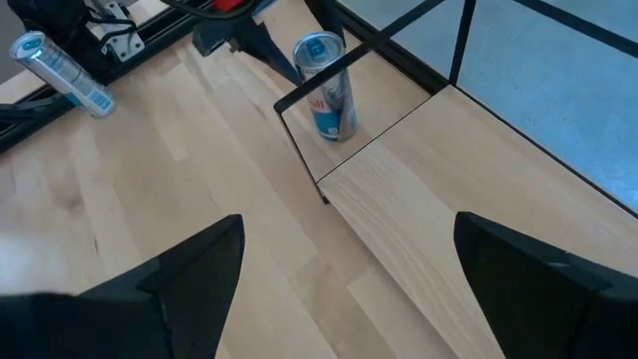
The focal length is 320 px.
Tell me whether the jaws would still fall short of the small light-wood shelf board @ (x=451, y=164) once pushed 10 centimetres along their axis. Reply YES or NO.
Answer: YES
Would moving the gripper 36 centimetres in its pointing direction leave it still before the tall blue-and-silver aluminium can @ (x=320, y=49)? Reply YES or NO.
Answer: NO
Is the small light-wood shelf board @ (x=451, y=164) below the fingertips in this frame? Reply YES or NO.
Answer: NO
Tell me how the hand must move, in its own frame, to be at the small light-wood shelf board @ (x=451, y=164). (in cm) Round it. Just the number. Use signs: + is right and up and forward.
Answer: [13, -5, 22]
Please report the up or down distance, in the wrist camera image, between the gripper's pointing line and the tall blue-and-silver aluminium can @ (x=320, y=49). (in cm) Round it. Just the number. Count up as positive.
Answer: 6
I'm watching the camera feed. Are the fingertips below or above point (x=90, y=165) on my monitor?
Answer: below
